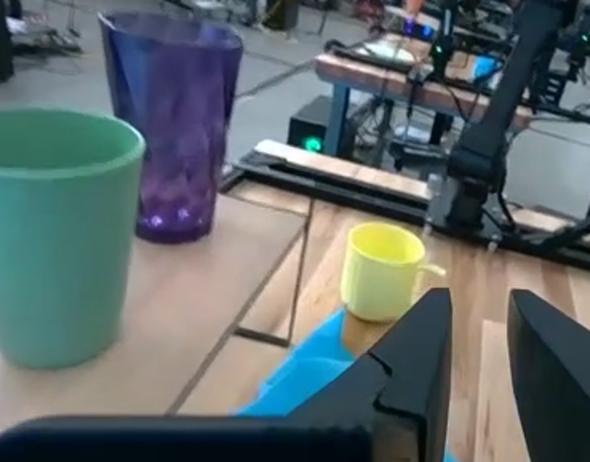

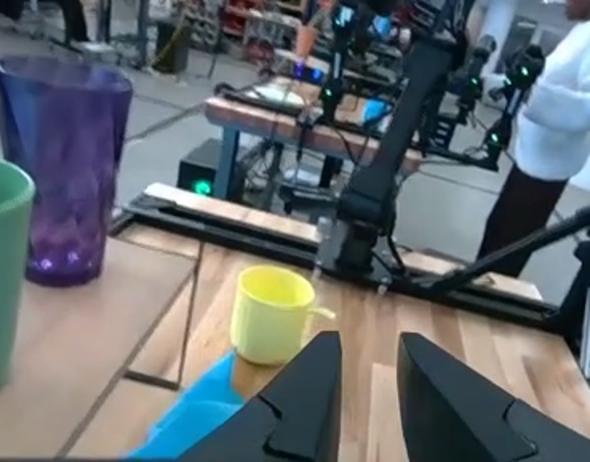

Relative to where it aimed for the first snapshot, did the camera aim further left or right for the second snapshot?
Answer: right
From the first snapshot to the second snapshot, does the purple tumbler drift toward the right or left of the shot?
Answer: left
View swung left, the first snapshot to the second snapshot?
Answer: no
